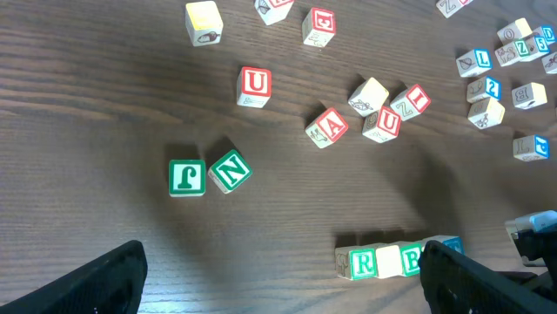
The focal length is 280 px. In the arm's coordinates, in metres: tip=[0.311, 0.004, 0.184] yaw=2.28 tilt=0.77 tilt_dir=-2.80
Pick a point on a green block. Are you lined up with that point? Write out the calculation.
Green block: pixel (186, 170)
Going straight down, the gripper lands at: (213, 238)
Error right in the picture ≈ -0.031 m
Error up in the picture ≈ 0.058 m
Picture right, in the arm's axes = (cos(yaw), sin(yaw)) = (cos(2.28), sin(2.28)) = (-0.651, 0.759)
Picture up, in the arm's axes = (-sin(yaw), cos(yaw)) = (-0.759, -0.651)
Move = error right × picture right + error up × picture up = -0.031 × (-0.651, 0.759) + 0.058 × (-0.759, -0.651) = (-0.024, -0.061) m
Goal = tip + move = (0.311, 0.004) + (-0.024, -0.061) = (0.287, -0.057) m
Length of the move = √((-0.024)² + (-0.061)²) = 0.066 m
Lined up (within 0.02 m)? 0.066 ≥ 0.02, so no
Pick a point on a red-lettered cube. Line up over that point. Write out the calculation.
Red-lettered cube: pixel (254, 85)
Going straight down, the gripper lands at: (213, 238)
Error right in the picture ≈ 0.027 m
Error up in the picture ≈ 0.150 m
Picture right, in the arm's axes = (cos(yaw), sin(yaw)) = (cos(2.28), sin(2.28)) = (-0.651, 0.759)
Picture up, in the arm's axes = (-sin(yaw), cos(yaw)) = (-0.759, -0.651)
Move = error right × picture right + error up × picture up = 0.027 × (-0.651, 0.759) + 0.150 × (-0.759, -0.651) = (-0.131, -0.077) m
Goal = tip + move = (0.311, 0.004) + (-0.131, -0.077) = (0.180, -0.073) m
Length of the move = √((-0.131)² + (-0.077)²) = 0.152 m
Lined up already (within 0.02 m)? 0.152 ≥ 0.02, so no
